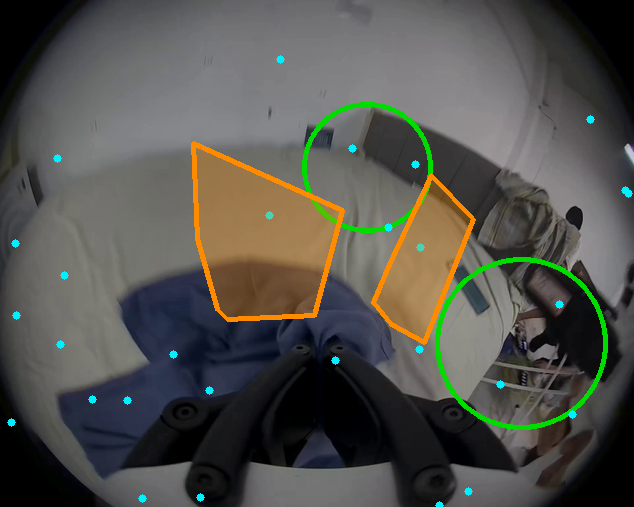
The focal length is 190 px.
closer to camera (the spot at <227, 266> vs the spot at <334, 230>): The spot at <227, 266>.
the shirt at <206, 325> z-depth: 19.6 centimeters.
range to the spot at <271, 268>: 28.0 centimeters.
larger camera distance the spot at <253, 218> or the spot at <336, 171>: The spot at <336, 171>.
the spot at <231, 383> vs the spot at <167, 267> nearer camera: The spot at <231, 383>.
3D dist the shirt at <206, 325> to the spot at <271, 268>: 12.6 centimeters.
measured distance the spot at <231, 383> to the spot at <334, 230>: 33.3 centimeters.
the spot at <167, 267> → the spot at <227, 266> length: 11.2 centimeters.
